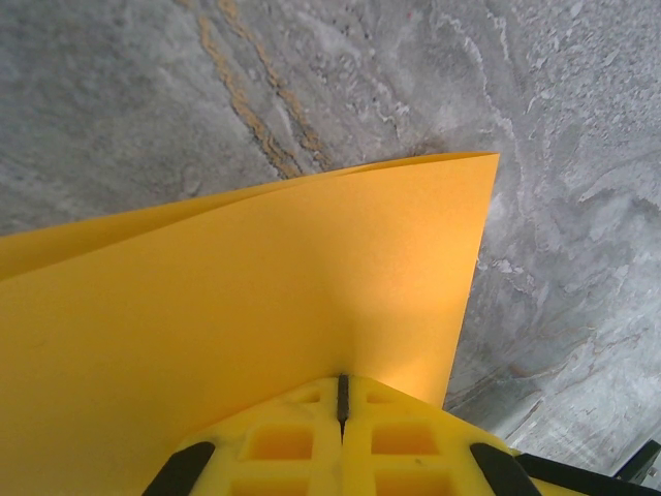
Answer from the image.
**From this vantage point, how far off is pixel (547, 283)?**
5.2 in.

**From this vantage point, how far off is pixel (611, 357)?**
8.3 in.

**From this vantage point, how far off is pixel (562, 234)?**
4.9 in.

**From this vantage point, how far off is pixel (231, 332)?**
2.7 in.

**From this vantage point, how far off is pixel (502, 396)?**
5.9 in.

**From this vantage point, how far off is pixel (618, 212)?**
5.6 in.

